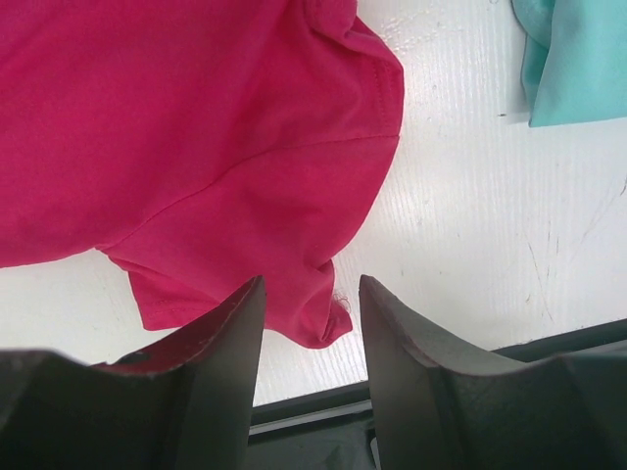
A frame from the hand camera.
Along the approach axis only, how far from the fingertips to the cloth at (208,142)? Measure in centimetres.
9.9 centimeters

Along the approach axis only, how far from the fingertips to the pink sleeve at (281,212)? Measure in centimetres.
8.3 centimeters

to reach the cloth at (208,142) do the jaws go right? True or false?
false

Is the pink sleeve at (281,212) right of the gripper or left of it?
left

